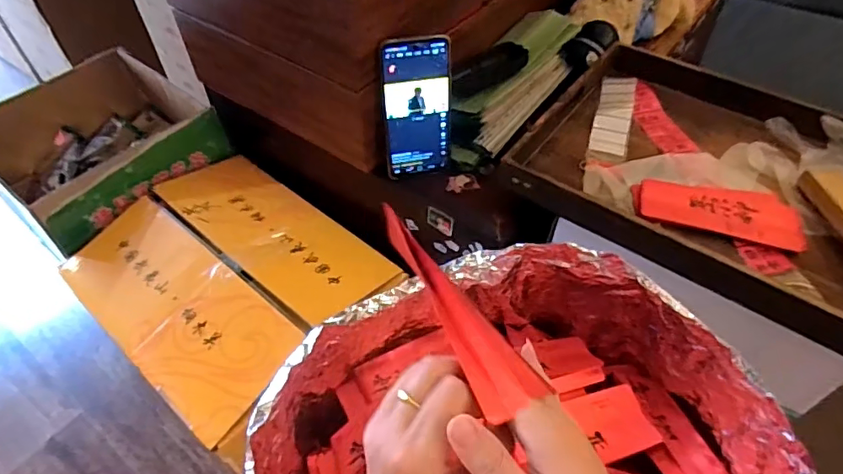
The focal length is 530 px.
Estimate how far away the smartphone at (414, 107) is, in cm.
59.9
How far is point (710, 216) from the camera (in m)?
0.527
